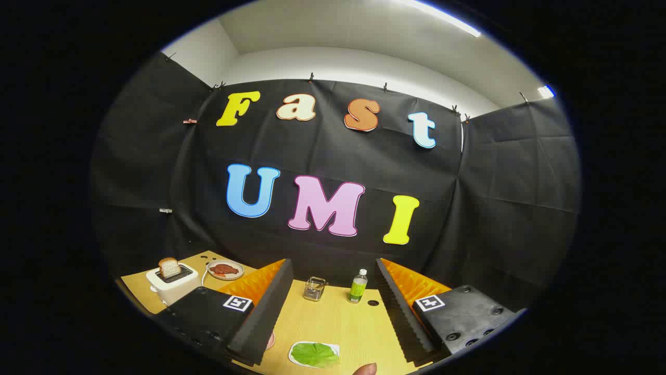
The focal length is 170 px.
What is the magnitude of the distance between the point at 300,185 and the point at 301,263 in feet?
1.548

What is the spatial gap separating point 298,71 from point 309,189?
98.6cm

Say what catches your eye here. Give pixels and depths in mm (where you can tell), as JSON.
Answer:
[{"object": "wire holder", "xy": [314, 288]}, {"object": "small white tray", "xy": [294, 359]}, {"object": "leafy greens", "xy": [314, 353]}, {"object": "plate", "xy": [225, 270], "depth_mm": 642}, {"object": "green-labelled bottle", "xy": [357, 286], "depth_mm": 595}, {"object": "white toaster", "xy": [171, 284]}]

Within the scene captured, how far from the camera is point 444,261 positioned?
2.630ft

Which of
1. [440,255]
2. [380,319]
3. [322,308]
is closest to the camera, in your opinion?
[380,319]

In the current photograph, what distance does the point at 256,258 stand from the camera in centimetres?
82.3

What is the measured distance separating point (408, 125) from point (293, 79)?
82.2 cm

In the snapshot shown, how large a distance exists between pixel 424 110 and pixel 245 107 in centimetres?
115.3

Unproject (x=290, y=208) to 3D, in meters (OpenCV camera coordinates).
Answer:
(-0.238, 0.082, 0.831)

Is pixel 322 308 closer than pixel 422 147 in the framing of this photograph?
Yes

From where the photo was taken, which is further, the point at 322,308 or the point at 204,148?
the point at 204,148

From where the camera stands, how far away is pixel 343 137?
84.7cm

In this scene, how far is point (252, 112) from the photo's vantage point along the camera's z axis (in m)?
0.851

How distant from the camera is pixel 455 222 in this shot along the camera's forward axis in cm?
81.5

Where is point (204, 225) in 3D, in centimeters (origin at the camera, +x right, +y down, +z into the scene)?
(-85.9, 23.1, 82.9)

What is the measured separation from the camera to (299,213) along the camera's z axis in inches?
32.58

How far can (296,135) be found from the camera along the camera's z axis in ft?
2.774

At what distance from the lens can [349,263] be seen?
83.0 cm
